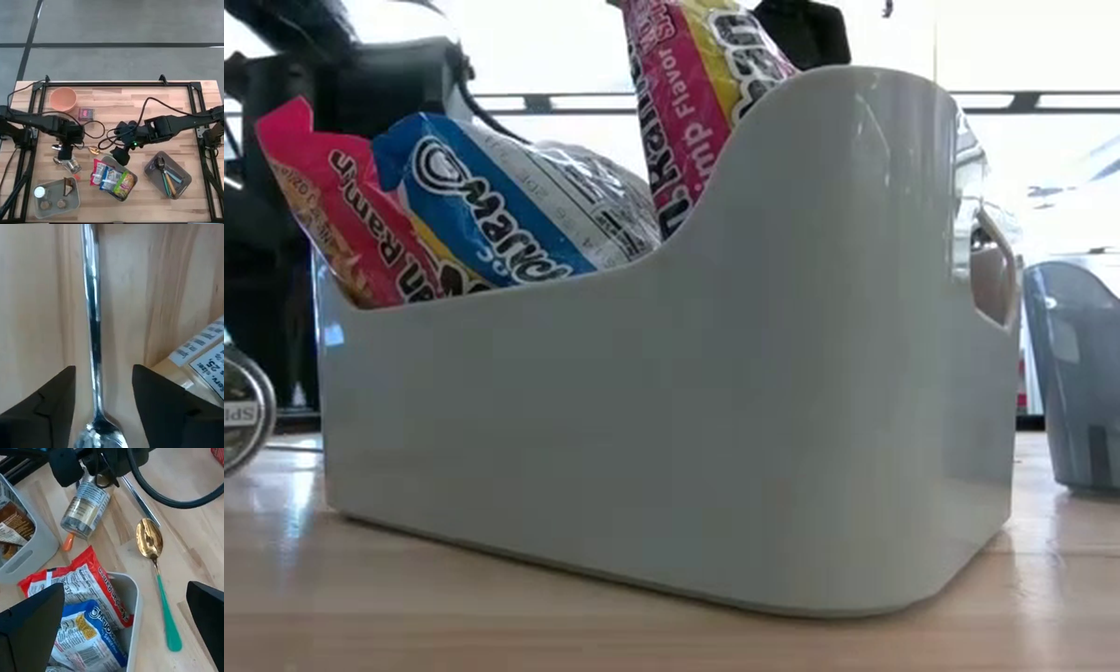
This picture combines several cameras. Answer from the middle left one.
Q: Need the left-right offset of the silver spoon at (93, 348) wrt the fingertips. Measure in millimetres.
A: 6 to the left
Q: how far is the silver spoon at (93, 348) in front of gripper along the direction its pointing
Measure in millimetres. Just the number.
A: 28
